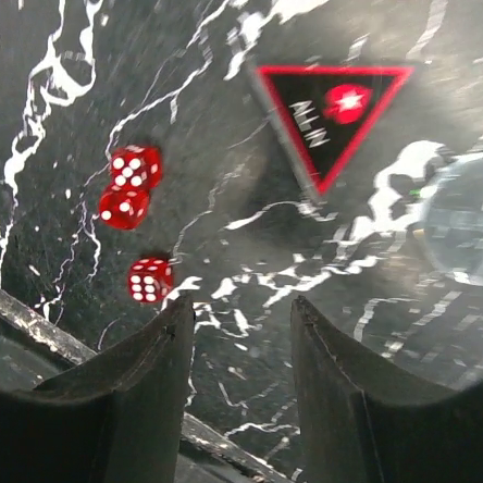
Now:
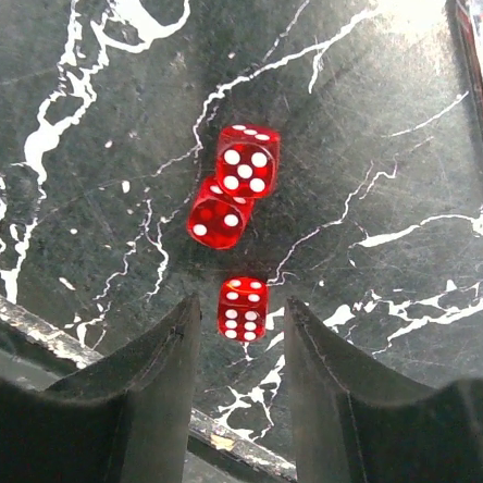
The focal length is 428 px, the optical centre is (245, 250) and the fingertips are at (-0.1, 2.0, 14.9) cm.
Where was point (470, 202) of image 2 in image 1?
[292, 192]
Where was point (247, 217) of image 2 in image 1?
[142, 207]
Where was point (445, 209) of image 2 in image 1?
[277, 198]
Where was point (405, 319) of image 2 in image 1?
[273, 288]
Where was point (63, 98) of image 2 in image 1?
[26, 136]
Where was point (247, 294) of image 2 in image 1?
[150, 267]
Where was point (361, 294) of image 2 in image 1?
[236, 268]
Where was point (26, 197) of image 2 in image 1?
[5, 205]
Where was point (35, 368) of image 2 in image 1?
[16, 347]
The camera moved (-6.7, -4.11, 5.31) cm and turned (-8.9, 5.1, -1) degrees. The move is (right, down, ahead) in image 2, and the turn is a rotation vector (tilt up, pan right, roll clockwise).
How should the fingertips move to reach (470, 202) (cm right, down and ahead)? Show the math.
In image 1: (292, 192)
Lens distortion: small
Without the rotation = (292, 192) rotated by (8.9, -5.1, 1) degrees = (256, 123)
Parallax in x = 256 − 470 = -214 px
Pixels from centre = 256 − 245 = 11 px
Depth = (focal length × move right − pixels from centre × move ahead) ÷ parallax = (428 × (-6.7) − 11 × 5.31) ÷ (-214) = (-2867.6 − 58.41) ÷ (-214) = -2926.01 ÷ (-214) = 13.7 cm
Right of the camera = (x − centre x) × depth ÷ focal length = (470 − 245) × 13.7 ÷ 428 = 7.2 cm
Down from the camera = (y − centre y) × depth ÷ focal length = (202 − 250) × 13.7 ÷ 428 = -1.5 cm
From the fingertips = (right, down, depth) − fingertips = (7.2, -1.5, 13.7) − (-0.1, 2.0, 14.9) = (7.3, -3.5, -1.2) cm
Is that point where the fingertips would close? no
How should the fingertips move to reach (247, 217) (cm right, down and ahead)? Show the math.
In image 1: (142, 207)
Lens distortion: small
Without the rotation = (142, 207) rotated by (8.9, -5.1, 1) degrees = (98, 134)
Parallax in x = 98 − 247 = -149 px
Pixels from centre = 98 − 245 = -147 px
Depth = (focal length × move right − pixels from centre × move ahead) ÷ parallax = (428 × (-6.7) − (-147) × 5.31) ÷ (-149) = (-2867.6 − (-780.57)) ÷ (-149) = -2087.03 ÷ (-149) = 14.0 cm
Right of the camera = (x − centre x) × depth ÷ focal length = (247 − 245) × 14.0 ÷ 428 = 0.1 cm
Down from the camera = (y − centre y) × depth ÷ focal length = (217 − 250) × 14.0 ÷ 428 = -1.1 cm
From the fingertips = (right, down, depth) − fingertips = (0.1, -1.1, 14.0) − (-0.1, 2.0, 14.9) = (0.2, -3.1, -0.9) cm
Is that point where the fingertips would close? no
